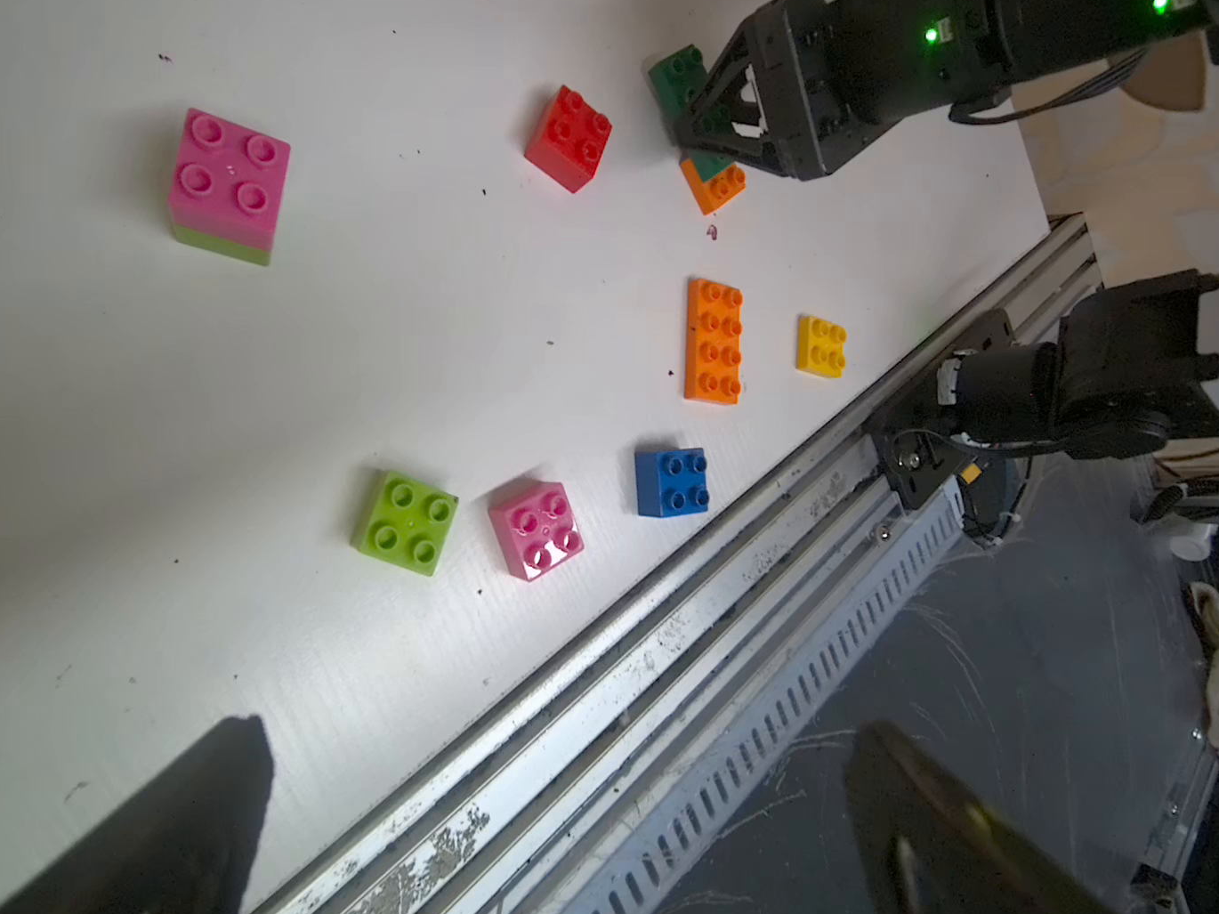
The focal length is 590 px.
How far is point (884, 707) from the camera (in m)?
0.38
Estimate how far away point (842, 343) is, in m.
0.38
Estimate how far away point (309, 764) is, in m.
0.23
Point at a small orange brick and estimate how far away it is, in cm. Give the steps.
Position in the image: (712, 308)
Edges: (712, 401), (717, 283)
Span in pixels = √((717 - 712)² + (401 - 283)²) = 118 px
Actual span ≈ 6.3 cm
Depth = focal length · actual span / span in pixels = 590 · 6.3 / 118 = 31.5 cm
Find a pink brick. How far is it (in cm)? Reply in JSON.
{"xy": [231, 166], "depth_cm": 19.8}
